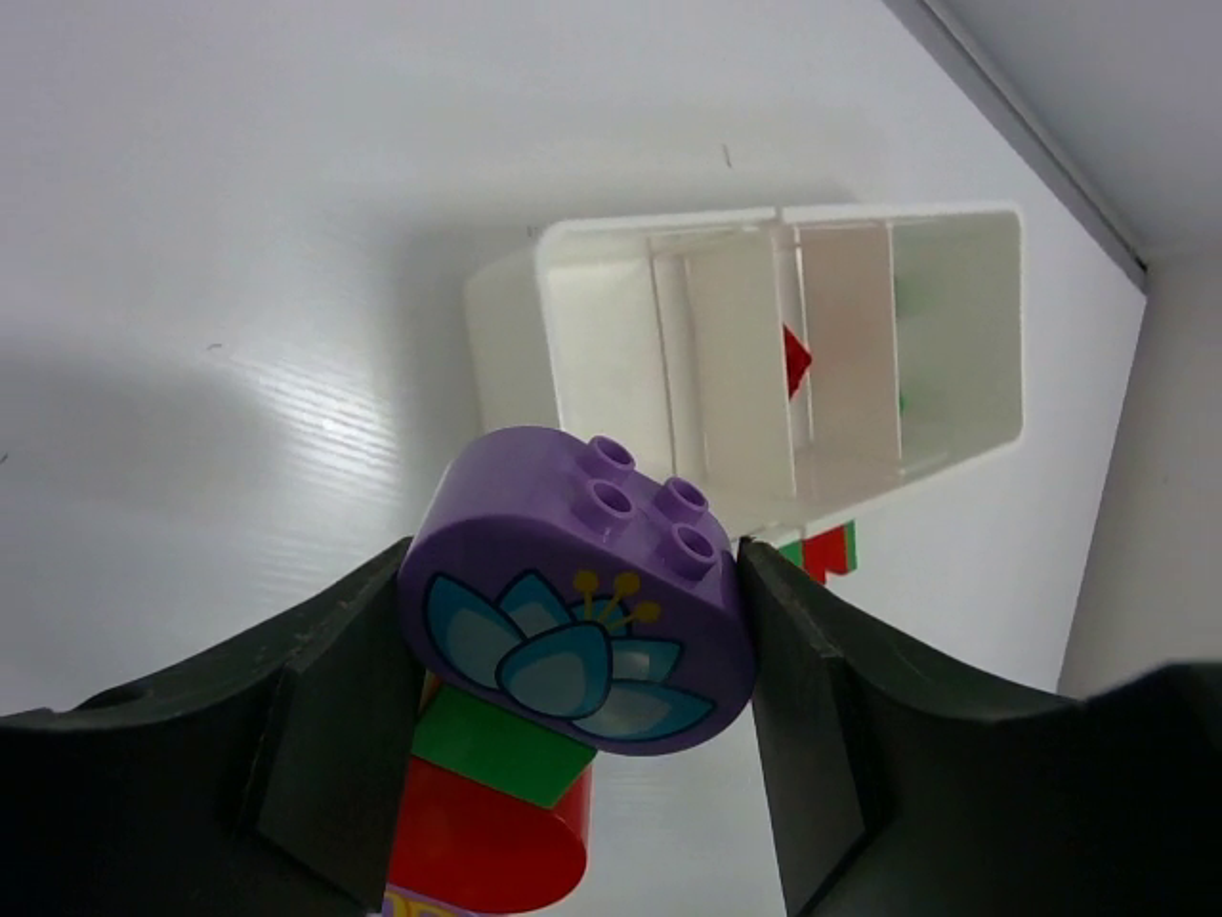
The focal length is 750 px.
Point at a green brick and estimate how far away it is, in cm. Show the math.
Pixel: (468, 736)
Opposite edges: (422, 716), (573, 782)
Size in the image = sqrt((573 - 422)^2 + (782 - 716)^2) = 165 px
Real size ≈ 3.1 cm
Distance from the camera = focal length * real size / size in the image = 750 * 3.1 / 165 = 14.1 cm
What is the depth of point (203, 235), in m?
0.268
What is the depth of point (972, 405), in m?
0.457
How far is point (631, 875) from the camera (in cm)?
41.8
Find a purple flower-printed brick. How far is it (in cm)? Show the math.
Pixel: (569, 587)
Opposite edges: (429, 513), (755, 667)
Size in the image = sqrt((755 - 429)^2 + (667 - 513)^2) = 361 px
Real size ≈ 5.9 cm
Distance from the camera = focal length * real size / size in the image = 750 * 5.9 / 361 = 12.3 cm
